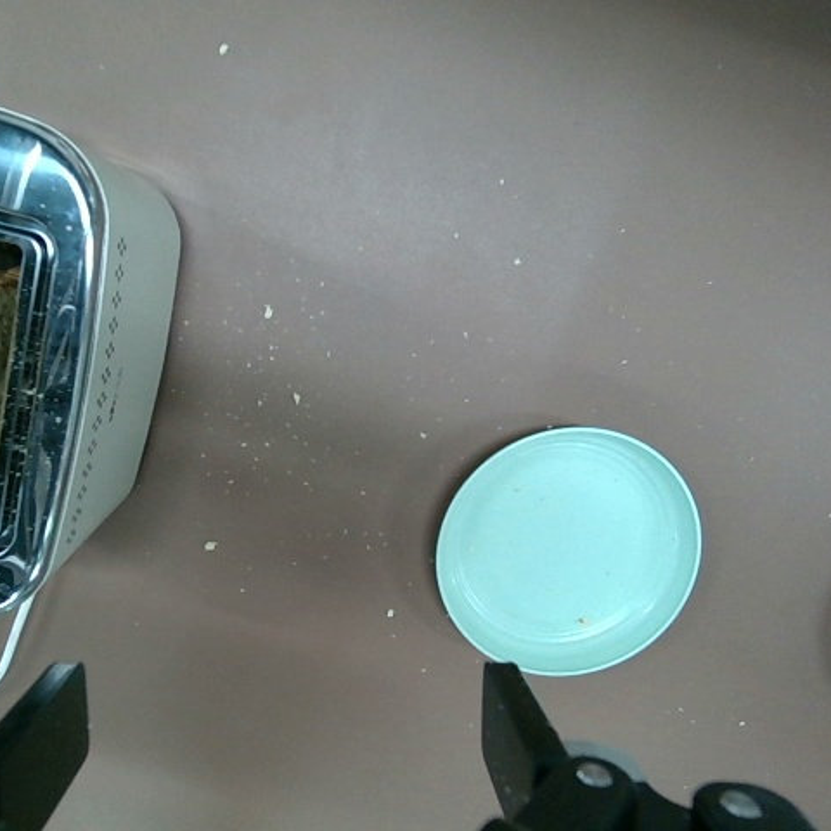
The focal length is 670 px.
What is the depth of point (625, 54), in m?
0.45
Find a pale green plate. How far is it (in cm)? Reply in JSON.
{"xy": [568, 554], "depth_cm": 51.7}
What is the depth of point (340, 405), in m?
0.50
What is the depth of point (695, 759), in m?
0.56
